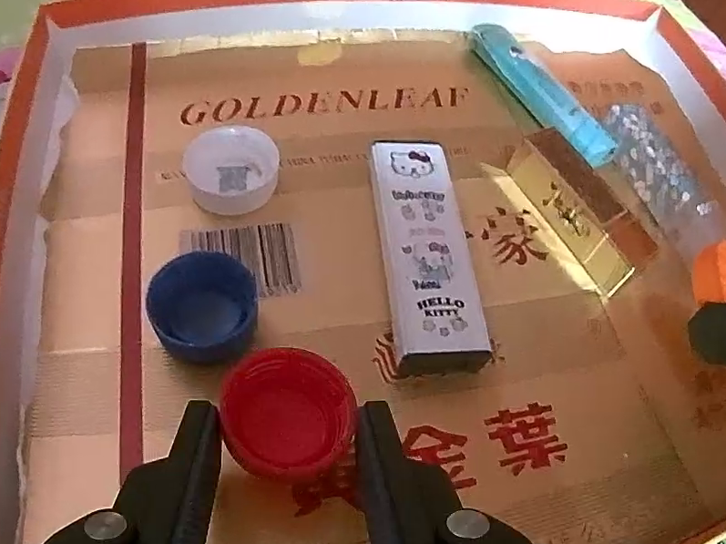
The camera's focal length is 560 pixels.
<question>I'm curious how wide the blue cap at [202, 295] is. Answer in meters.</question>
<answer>0.031</answer>
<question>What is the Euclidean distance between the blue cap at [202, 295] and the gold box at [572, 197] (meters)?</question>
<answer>0.123</answer>
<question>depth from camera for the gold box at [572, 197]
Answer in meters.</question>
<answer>0.170</answer>
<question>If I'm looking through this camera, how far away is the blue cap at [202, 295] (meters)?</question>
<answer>0.156</answer>
